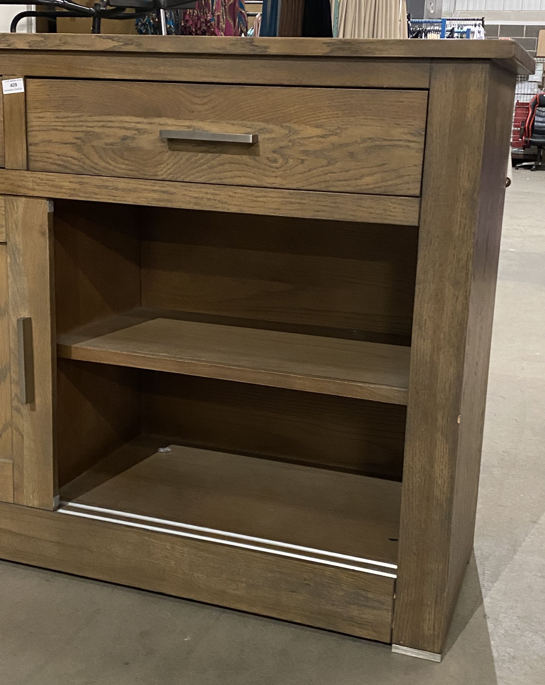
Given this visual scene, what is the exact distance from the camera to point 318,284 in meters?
1.57

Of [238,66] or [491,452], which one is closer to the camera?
[238,66]

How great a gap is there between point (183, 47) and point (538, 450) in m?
1.41

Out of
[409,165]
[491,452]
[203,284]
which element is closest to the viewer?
[409,165]

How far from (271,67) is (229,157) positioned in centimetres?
14

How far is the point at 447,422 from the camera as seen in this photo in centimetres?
111

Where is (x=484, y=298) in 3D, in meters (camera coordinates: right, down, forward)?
(0.34, -0.07, 1.26)

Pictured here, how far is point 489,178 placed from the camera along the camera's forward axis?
3.70 ft

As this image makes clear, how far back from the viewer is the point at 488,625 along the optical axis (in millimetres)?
1313

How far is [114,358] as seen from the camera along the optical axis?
1.31m

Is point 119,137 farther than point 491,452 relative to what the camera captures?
No

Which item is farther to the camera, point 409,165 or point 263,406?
point 263,406

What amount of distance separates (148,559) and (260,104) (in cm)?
76

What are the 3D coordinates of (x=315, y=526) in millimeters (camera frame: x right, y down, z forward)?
(75, 320, 1365)

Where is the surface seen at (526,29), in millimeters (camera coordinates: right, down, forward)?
(3432, -4240, 10578)

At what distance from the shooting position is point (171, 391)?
1744 mm

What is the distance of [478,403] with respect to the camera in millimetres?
1356

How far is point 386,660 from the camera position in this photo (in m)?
1.21

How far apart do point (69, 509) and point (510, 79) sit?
103 cm

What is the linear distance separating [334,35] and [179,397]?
0.83m

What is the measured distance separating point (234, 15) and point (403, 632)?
112 centimetres

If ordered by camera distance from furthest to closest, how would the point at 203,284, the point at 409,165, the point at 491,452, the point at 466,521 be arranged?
the point at 491,452 > the point at 203,284 > the point at 466,521 > the point at 409,165

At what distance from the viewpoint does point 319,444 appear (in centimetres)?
165
